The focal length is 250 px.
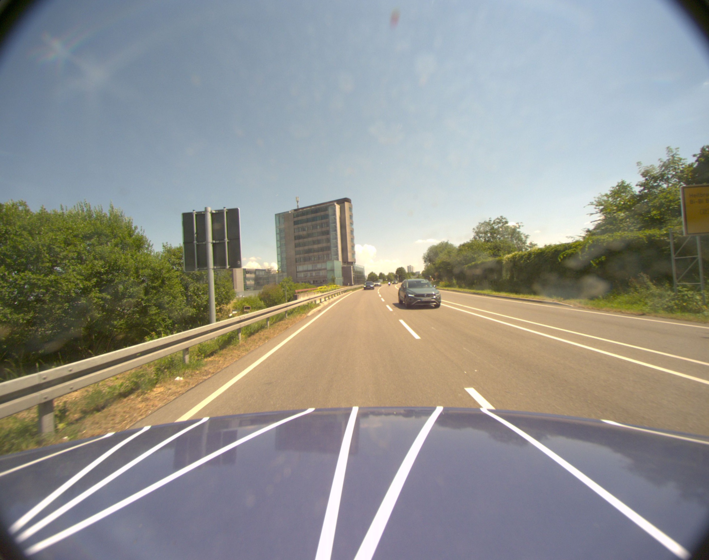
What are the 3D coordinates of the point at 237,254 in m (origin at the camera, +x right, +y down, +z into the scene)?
(-3.86, -0.92, 8.14)

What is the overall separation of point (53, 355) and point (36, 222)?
7.92 metres

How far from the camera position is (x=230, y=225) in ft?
26.8

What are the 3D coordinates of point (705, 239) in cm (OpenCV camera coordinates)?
(1407, -172, 1004)

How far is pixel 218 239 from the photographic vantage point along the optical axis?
26.8 feet

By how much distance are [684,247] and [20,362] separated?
1216 inches

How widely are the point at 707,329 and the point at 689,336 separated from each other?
163 cm

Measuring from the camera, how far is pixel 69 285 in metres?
9.12

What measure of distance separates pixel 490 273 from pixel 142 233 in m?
28.2

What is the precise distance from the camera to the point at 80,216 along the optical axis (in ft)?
38.6

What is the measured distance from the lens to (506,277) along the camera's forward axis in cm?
2283

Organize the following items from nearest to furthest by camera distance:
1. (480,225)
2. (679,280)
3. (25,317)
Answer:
(25,317), (679,280), (480,225)

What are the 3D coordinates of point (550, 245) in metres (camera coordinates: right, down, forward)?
(13.13, -2.50, 16.81)

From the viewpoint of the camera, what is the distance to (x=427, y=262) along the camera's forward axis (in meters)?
75.9

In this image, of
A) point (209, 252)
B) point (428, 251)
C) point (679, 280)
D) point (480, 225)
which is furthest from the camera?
point (428, 251)

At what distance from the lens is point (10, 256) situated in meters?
8.47

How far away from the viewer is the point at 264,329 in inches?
330

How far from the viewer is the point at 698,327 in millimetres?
7181

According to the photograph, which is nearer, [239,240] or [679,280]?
[239,240]

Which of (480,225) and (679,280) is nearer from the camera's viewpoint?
(679,280)

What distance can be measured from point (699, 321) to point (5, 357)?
26.1 metres

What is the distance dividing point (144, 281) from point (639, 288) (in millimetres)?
26101
